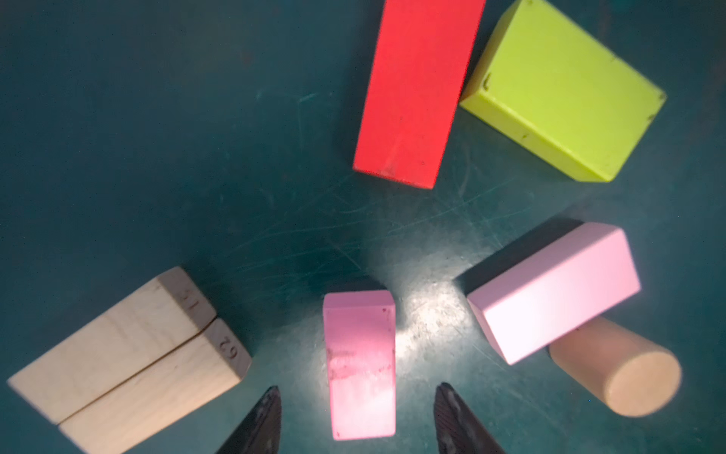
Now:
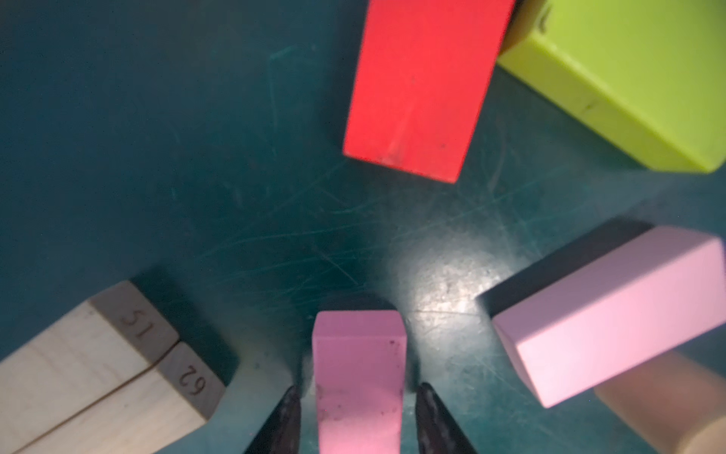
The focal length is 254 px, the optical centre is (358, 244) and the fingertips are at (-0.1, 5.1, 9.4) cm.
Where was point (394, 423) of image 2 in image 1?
[389, 378]
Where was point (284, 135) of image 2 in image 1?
[307, 155]
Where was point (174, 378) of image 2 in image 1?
[216, 343]
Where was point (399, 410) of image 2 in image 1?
[392, 367]
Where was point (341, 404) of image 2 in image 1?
[347, 364]
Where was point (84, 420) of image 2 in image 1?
[140, 379]
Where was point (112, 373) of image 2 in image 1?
[168, 338]
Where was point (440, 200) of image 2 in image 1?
[423, 203]
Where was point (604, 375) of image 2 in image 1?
[552, 337]
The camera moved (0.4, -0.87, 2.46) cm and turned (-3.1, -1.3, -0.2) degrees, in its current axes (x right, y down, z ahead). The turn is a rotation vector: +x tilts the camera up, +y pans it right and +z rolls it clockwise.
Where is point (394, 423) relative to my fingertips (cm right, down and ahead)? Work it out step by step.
Match in image 1: (389, 378)
Lens distortion: small
Corrected for the turn = (389, 378) rotated by (3.1, 1.3, 0.2) degrees = (394, 361)
Shift in y = 361 - 423 = -62 px
Pixels from centre = 361 - 244 = 117 px
Depth = (focal length · move down - pixels from centre · move ahead) / shift = (254 · (-0.87) - 117 · 2.46) / (-62) = (-220.98 - 287.82) / (-62) = -508.8 / (-62) = 8.2 cm
Right of the camera ≈ 1.1 cm
Down from the camera ≈ 5.4 cm
Offset = (right, down, depth) - fingertips = (1.1, 5.4, 8.2) - (-0.1, 5.1, 9.4) = (1.2, 0.3, -1.2) cm
Is that point where the fingertips would close? yes
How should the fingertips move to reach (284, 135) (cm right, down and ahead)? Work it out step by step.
Match in image 1: (307, 155)
Lens distortion: small
Corrected for the turn = (307, 155) rotated by (3.1, 1.3, 0.2) degrees = (312, 140)
Shift in x = 312 - 284 = 28 px
Pixels from centre = 312 - 358 = -46 px
Depth = (focal length · move right - pixels from centre · move ahead) / shift = (254 · 0.4 - (-46) · 2.46) / 28 = (101.6 - (-113.16)) / 28 = 214.76 / 28 = 7.7 cm
Right of the camera ≈ -2.3 cm
Down from the camera ≈ -3.1 cm
Offset = (right, down, depth) - fingertips = (-2.3, -3.1, 7.7) - (-0.1, 5.1, 9.4) = (-2.2, -8.2, -1.7) cm
Is that point where the fingertips would close? no
